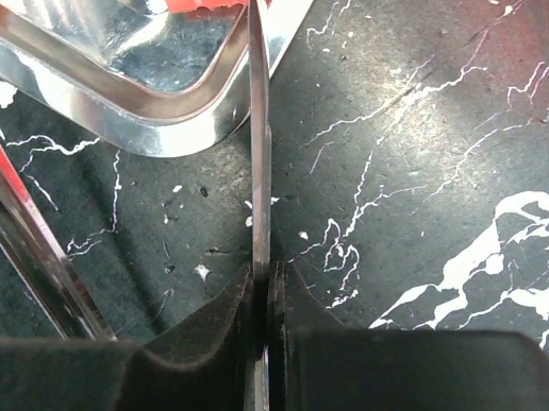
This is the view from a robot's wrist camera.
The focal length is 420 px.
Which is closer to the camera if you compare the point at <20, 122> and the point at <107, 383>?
In this photo, of the point at <20, 122> and the point at <107, 383>, the one closer to the camera is the point at <107, 383>.
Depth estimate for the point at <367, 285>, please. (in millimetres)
The distance between the lens and the point at <367, 285> is 162 millimetres.
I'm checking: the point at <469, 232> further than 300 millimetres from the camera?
No.
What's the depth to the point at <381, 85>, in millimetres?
The distance from the camera to the point at <381, 85> is 143 millimetres.
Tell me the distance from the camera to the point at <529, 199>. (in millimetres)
From the viewpoint of this photo, the point at <529, 199> is 148 millimetres away.
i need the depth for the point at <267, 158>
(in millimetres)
The photo places the point at <267, 158> at a depth of 152 millimetres.
